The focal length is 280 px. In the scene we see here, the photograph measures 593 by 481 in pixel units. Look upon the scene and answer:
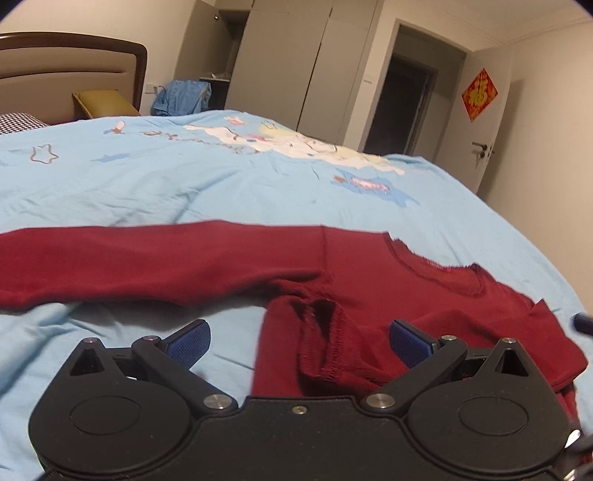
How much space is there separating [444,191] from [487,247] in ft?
1.496

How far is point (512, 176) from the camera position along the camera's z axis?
5.900 ft

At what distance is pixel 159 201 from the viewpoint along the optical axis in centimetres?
32.8

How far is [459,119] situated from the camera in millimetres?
2135

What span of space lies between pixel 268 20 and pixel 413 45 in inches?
80.98

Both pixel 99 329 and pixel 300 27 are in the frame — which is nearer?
pixel 99 329

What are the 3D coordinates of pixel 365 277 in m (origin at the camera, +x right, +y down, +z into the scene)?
(0.073, 0.029, 0.307)

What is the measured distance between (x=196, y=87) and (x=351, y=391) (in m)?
2.708

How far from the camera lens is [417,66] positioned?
10.142 ft

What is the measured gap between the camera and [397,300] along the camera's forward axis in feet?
0.931

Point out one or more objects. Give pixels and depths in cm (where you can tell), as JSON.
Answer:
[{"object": "checked pillow", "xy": [19, 122]}, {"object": "brown headboard", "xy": [70, 78]}, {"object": "dark doorway", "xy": [400, 107], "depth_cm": 366.7}, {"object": "olive pillow", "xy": [104, 104], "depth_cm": 110.6}, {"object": "red decoration", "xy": [479, 95], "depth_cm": 180.9}, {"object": "light blue bedspread", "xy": [185, 178], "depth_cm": 43.5}]

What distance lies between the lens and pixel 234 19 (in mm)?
2281

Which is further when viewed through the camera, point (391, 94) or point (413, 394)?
point (391, 94)

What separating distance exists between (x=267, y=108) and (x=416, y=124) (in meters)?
2.389

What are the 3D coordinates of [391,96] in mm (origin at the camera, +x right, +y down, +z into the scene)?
(1379, -2381, 3599)

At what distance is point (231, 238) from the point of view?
293mm

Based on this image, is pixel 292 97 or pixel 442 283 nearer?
pixel 442 283

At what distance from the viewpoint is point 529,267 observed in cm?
49.8
